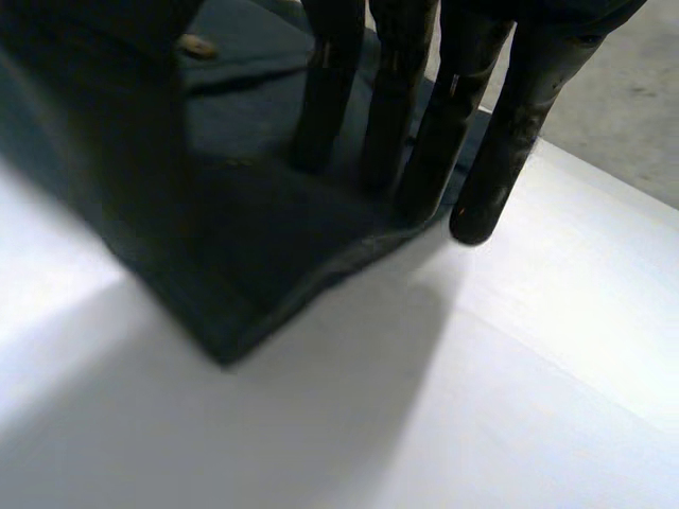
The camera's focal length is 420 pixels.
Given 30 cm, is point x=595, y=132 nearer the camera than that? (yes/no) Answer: no
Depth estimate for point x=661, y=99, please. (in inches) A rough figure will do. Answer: 22 in
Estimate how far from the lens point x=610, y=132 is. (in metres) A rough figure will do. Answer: 0.59 m
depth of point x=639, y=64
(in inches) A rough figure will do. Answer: 21 in
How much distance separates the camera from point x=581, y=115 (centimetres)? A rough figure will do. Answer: 59 cm
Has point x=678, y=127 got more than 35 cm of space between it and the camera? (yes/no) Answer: yes
